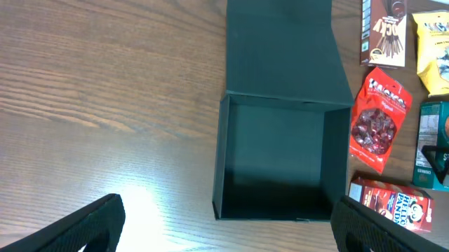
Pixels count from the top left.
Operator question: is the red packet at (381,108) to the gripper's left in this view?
No.
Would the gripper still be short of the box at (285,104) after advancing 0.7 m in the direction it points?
No.
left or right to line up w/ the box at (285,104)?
right
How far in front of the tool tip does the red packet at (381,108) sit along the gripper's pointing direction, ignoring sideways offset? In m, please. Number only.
0.311
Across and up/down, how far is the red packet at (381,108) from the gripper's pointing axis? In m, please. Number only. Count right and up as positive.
[0.281, -0.079]
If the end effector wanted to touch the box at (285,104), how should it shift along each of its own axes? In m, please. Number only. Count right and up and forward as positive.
[0.098, -0.061, 0.282]
